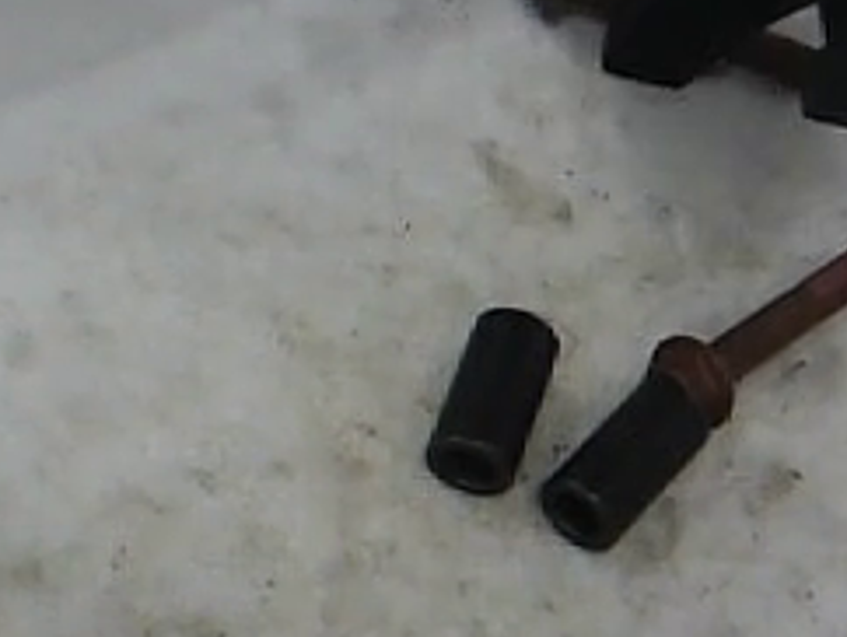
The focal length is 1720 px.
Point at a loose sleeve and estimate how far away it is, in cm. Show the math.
Location: (491, 404)
Edge pixels: (460, 492), (524, 314)
Apparent size = √((524 − 460)² + (492 − 314)²) = 189 px
Real size ≈ 3.7 cm
Depth = focal length × real size ÷ apparent size = 1720 × 3.7 ÷ 189 = 33.7 cm
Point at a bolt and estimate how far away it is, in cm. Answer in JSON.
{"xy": [638, 460], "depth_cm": 32.8}
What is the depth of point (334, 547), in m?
0.318
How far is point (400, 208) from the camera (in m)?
0.359
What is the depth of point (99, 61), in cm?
35.5
